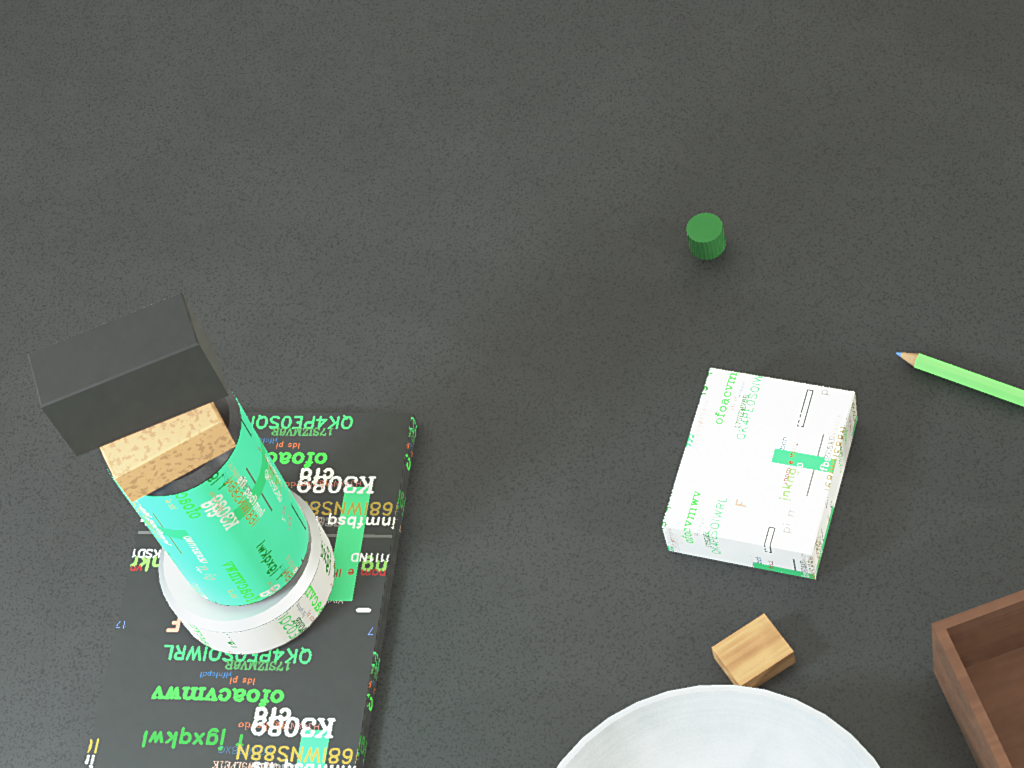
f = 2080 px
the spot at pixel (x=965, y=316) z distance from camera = 108.3 cm.
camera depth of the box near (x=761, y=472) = 102.5 cm.
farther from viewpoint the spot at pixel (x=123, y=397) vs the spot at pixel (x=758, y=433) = The spot at pixel (x=758, y=433).
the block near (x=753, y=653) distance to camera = 99.3 cm.
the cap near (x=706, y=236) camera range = 112.1 cm.
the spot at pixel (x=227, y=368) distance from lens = 115.6 cm.
